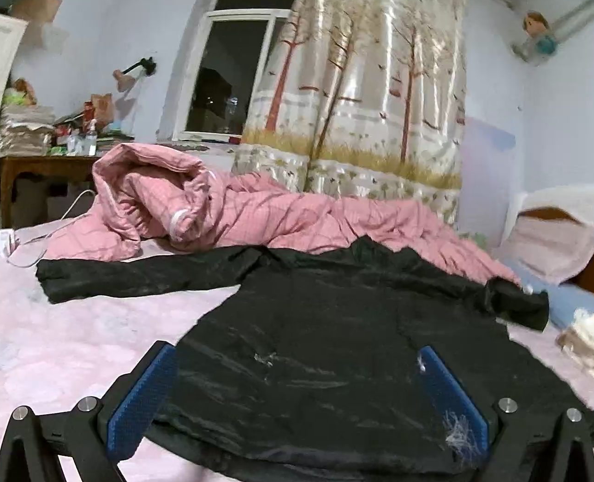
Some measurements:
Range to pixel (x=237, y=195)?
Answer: around 833 mm
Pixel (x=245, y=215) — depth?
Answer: around 771 mm
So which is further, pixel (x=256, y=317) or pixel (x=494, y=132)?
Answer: pixel (x=494, y=132)
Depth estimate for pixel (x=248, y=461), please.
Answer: around 152 mm
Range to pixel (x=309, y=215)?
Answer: around 857 mm
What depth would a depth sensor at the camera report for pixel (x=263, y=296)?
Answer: around 460 mm
